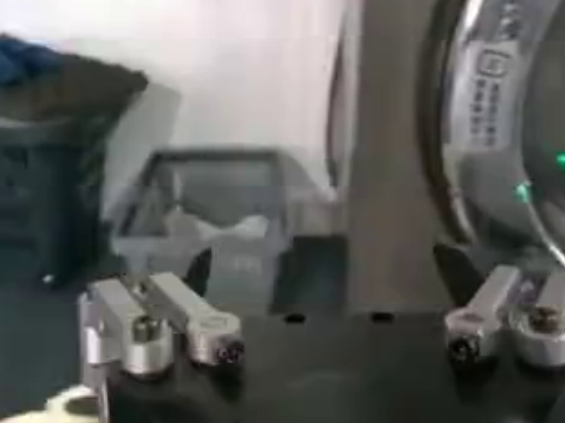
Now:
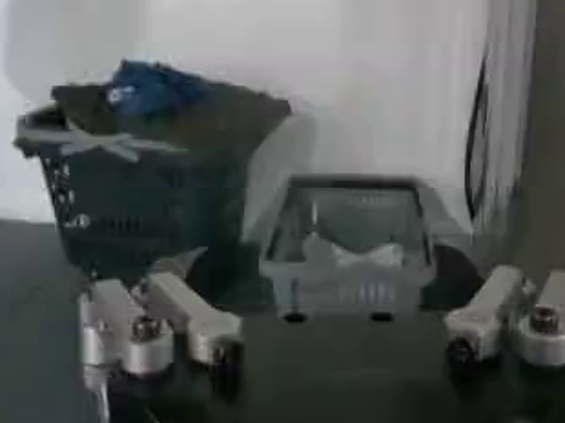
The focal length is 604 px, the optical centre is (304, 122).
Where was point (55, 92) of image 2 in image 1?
out of view
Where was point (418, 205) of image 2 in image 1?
[279, 174]
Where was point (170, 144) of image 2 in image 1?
[13, 120]
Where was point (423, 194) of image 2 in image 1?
[286, 163]
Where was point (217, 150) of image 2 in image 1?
[64, 124]
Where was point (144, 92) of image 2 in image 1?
out of view
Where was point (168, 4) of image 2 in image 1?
out of view
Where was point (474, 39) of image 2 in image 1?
[332, 9]
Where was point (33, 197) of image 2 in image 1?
out of view
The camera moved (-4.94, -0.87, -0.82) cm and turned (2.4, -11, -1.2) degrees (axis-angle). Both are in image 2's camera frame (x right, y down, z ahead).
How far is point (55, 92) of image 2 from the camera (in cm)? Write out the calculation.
Same point in image 1: out of view, so can't triangulate
Depth ≈ 122.5 cm
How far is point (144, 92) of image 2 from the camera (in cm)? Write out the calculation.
Same point in image 1: out of view, so can't triangulate
Depth ≈ 113.9 cm
